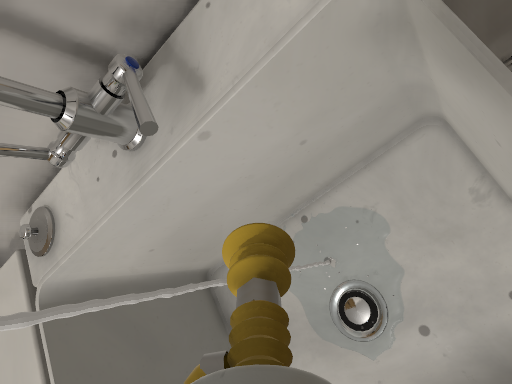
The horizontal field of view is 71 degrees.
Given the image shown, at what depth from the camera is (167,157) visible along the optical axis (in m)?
0.362

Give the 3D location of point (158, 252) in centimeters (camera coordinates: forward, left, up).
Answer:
(54.8, 14.8, -9.2)

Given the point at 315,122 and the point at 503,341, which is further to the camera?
the point at 503,341

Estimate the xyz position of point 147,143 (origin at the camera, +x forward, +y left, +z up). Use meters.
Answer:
(0.381, 0.115, 0.051)

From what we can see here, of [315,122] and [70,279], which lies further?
[70,279]

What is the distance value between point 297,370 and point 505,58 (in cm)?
103.3

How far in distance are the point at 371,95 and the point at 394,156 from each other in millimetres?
158

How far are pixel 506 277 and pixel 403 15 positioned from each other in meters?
0.351

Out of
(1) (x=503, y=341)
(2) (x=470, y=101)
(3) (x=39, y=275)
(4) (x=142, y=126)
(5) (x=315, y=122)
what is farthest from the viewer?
(3) (x=39, y=275)

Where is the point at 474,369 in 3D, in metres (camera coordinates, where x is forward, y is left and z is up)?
(0.460, -0.278, -0.226)

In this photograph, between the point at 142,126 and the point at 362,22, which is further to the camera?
the point at 362,22

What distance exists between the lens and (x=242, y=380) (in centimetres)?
6.4

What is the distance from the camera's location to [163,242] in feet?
1.721

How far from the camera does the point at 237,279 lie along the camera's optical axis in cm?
10.9

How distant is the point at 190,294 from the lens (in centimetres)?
67.4

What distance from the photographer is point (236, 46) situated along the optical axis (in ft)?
1.058

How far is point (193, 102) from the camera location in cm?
34.7

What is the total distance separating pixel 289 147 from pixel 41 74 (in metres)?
0.277

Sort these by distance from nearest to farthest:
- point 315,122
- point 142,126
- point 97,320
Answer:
point 142,126, point 315,122, point 97,320

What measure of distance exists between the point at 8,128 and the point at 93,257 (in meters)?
0.184

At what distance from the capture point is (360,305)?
21.44 inches

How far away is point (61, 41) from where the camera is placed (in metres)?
0.350

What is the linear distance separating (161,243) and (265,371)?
48.2cm
